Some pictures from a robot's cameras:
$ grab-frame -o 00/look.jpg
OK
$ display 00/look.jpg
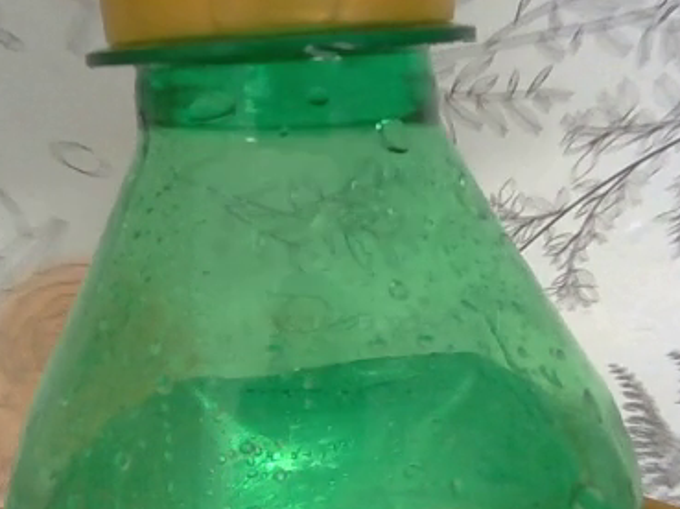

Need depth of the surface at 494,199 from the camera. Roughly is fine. 144mm
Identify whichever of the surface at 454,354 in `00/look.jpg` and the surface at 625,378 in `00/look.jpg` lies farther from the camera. The surface at 625,378 in `00/look.jpg`
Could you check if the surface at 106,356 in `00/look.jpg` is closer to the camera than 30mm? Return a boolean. False
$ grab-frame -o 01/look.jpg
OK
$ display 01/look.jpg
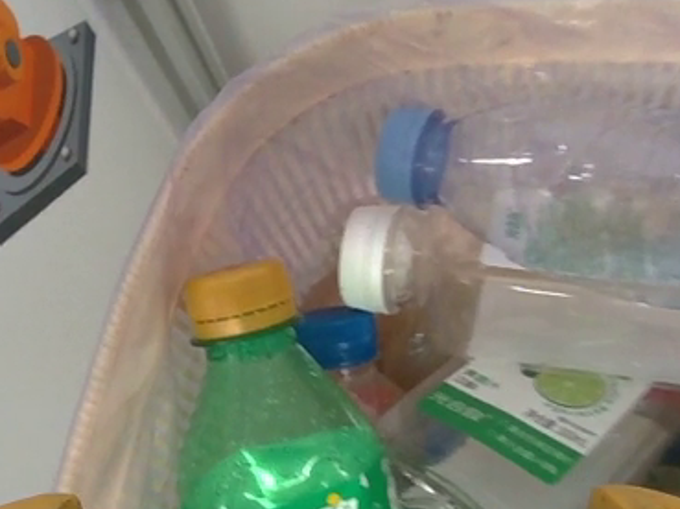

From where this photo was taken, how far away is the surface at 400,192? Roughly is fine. 242mm
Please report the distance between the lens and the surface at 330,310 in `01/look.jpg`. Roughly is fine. 283mm
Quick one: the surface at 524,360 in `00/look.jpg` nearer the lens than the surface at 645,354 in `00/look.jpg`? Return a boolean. True
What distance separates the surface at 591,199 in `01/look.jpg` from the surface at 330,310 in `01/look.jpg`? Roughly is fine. 111mm
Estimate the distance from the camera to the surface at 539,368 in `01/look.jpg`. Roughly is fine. 246mm
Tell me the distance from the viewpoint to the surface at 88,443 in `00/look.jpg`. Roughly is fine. 60mm
